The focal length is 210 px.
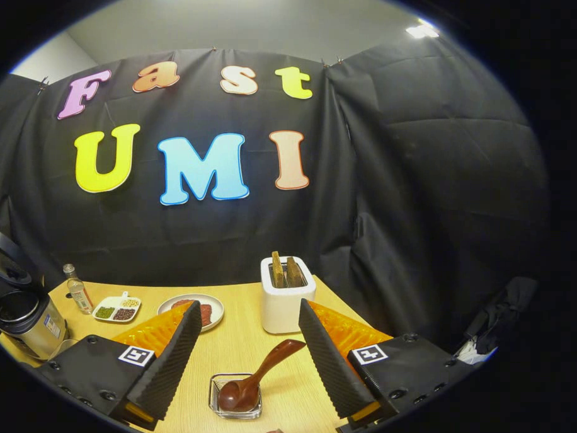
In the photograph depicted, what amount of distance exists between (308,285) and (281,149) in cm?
73.7

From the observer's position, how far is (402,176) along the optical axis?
2.557 feet

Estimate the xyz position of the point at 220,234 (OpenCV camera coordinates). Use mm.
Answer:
(-286, 85, 825)

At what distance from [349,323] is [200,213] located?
792mm

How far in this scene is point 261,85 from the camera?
2.914ft

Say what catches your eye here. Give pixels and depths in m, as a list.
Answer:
- tabletop (248, 348): 0.383 m

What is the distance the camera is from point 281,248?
0.951 meters

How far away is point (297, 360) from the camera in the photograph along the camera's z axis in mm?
344

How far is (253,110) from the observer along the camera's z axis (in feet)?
2.853

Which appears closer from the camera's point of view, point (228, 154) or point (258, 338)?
point (258, 338)

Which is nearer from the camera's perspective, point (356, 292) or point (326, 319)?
point (326, 319)

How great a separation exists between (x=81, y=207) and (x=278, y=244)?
94.3 cm

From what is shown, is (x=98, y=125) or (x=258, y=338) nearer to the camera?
(x=258, y=338)

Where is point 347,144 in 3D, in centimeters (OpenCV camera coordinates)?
(33.2, -43.6, 100.8)

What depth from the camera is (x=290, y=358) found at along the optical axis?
1.151 feet

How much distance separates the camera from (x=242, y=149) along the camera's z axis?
85.0 cm

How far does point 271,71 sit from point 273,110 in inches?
14.30

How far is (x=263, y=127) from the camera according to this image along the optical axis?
895 millimetres
